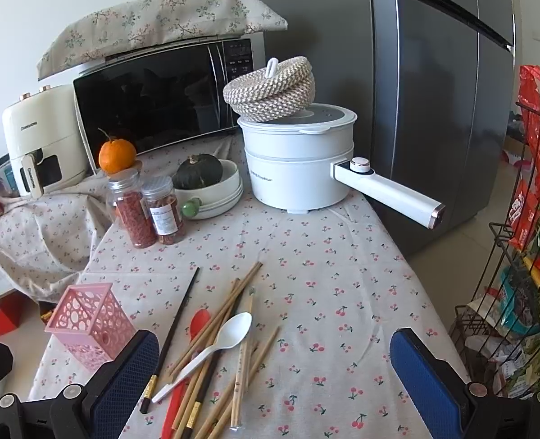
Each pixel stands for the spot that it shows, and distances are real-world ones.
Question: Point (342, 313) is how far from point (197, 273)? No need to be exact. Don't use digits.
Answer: Twenty-three centimetres.

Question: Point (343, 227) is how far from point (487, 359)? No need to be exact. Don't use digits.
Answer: Thirty-five centimetres.

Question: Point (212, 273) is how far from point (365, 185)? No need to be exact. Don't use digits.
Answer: Twenty-nine centimetres.

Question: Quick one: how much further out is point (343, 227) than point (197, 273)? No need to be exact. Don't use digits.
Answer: Seven centimetres.

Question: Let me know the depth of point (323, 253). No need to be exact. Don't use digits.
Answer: Forty-five centimetres.

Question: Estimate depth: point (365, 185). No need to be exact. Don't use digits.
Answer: Forty-four centimetres.

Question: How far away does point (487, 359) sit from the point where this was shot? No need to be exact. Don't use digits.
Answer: Twenty-eight centimetres.

